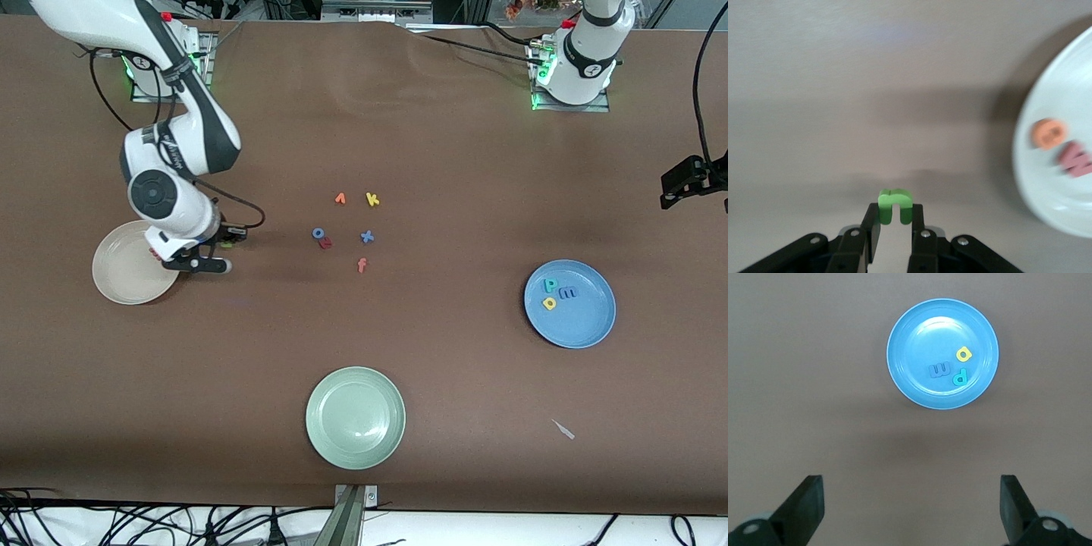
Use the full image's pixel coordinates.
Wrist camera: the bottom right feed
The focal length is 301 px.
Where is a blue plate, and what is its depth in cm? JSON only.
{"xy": [915, 334], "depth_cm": 54.1}
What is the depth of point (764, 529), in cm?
10.3
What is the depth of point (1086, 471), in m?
0.585
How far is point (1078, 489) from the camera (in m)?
0.588
